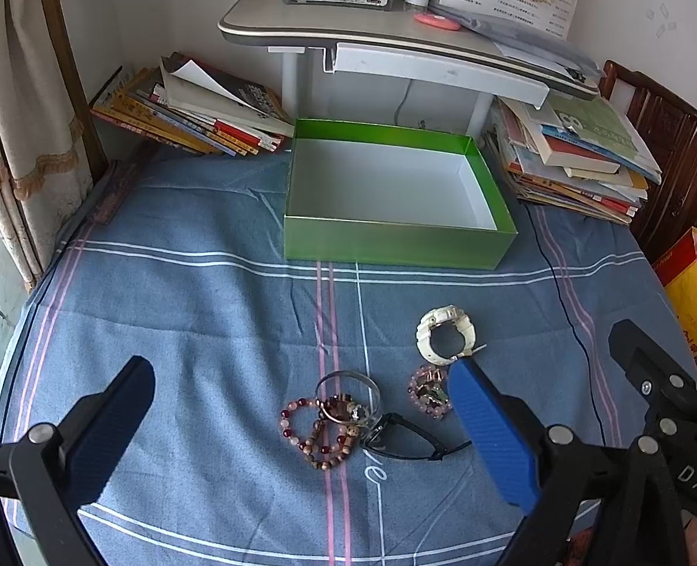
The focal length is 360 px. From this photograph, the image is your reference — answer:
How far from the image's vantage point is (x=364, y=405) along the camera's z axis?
33.9cm

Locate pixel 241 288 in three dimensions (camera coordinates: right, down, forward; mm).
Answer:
(-116, 7, 384)

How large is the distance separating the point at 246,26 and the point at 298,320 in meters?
0.310

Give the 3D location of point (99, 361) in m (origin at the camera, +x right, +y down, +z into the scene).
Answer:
(-0.261, 0.090, 0.313)

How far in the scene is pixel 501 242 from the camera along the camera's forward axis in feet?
1.344

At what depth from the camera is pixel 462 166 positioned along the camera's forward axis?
1.787 ft

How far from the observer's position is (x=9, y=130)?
216mm

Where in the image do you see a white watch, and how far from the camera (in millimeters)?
(446, 335), 395 millimeters

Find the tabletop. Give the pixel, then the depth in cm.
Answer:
(194, 306), 37.2 cm

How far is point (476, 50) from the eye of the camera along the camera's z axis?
313 mm

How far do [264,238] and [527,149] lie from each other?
1.380 ft

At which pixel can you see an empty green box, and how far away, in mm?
(393, 203), 501 mm

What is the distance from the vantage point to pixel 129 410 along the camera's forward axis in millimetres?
82

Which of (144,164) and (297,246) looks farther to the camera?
(144,164)

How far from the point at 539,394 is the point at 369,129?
424 mm

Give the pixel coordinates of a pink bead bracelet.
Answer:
[428,392]

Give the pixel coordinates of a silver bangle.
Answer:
(347, 395)

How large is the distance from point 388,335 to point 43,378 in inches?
15.33

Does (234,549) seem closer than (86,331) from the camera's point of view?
Yes

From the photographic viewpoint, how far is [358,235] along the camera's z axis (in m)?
0.393

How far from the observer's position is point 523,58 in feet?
1.057

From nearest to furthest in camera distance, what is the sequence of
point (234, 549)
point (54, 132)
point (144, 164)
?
point (234, 549) → point (54, 132) → point (144, 164)
